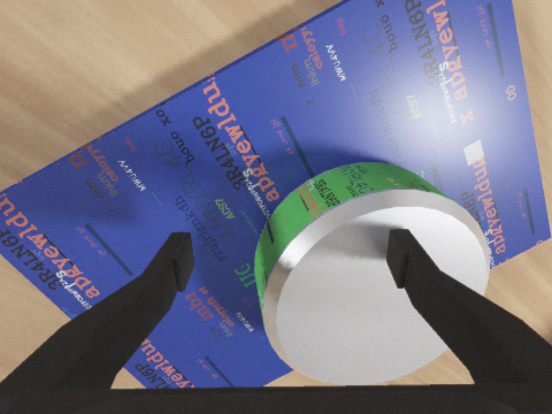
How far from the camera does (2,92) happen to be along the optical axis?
0.428ft

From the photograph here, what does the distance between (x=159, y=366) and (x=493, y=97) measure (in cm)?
17.9

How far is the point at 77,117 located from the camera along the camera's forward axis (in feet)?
0.450

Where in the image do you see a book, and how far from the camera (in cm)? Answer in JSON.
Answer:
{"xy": [261, 148], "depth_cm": 13.8}

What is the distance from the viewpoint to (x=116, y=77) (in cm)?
13.4

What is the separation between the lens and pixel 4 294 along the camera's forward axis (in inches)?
6.37

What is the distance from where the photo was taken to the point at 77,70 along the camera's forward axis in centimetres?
13.1

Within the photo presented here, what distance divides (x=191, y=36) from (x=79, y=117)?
0.160 feet

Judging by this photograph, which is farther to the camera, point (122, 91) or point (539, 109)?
point (539, 109)

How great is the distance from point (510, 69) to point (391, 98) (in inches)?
1.84

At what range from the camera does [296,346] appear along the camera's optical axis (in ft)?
0.439

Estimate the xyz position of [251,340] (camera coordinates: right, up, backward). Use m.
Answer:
(-0.011, -0.061, -0.176)

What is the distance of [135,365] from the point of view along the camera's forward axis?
171mm

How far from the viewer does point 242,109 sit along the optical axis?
5.17 inches

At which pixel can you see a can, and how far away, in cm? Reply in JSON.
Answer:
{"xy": [347, 276], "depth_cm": 12.4}

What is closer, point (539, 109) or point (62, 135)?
point (62, 135)

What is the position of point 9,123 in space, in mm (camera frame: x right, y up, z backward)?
(-91, 29, -135)
